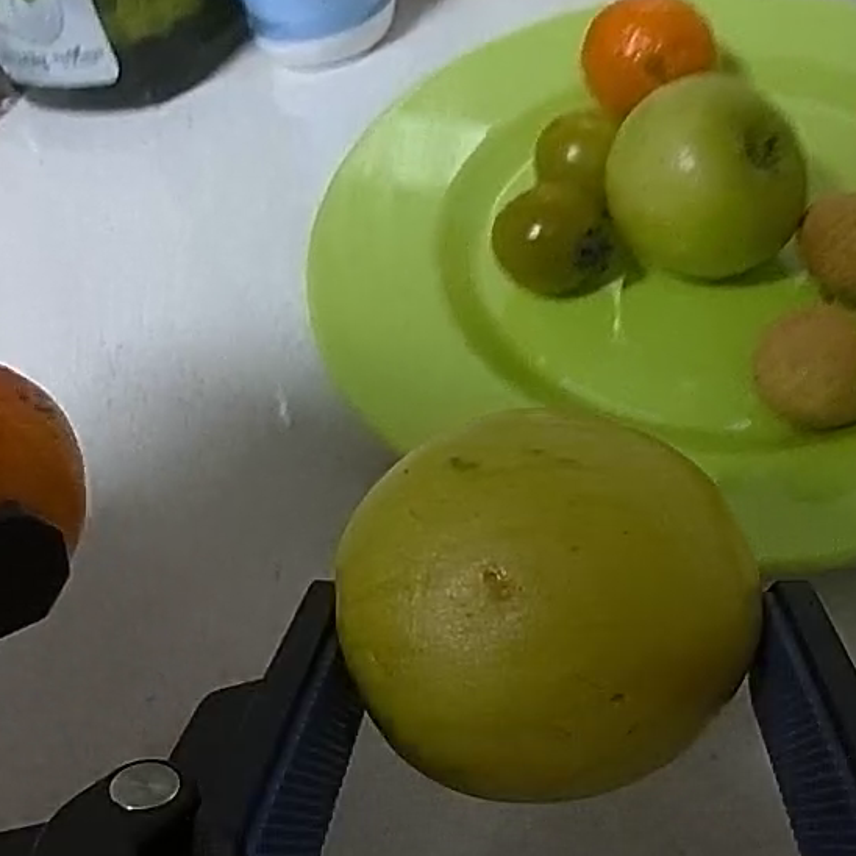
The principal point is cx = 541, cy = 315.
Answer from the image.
- Using a camera-centered coordinate system with x right, y down, z forward, where is the green apple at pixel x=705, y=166, in metres?
= (0.034, -0.040, 0.218)
